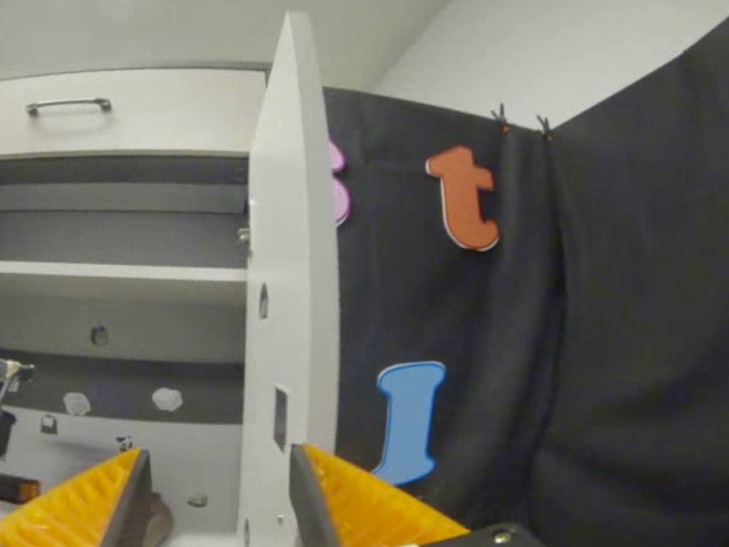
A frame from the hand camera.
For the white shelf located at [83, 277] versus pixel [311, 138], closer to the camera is pixel [311, 138].
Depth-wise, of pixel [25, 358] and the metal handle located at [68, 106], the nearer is the metal handle located at [68, 106].
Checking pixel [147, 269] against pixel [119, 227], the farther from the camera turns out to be pixel [119, 227].
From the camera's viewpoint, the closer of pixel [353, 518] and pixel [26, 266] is pixel [353, 518].
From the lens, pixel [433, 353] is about 0.835 m away.
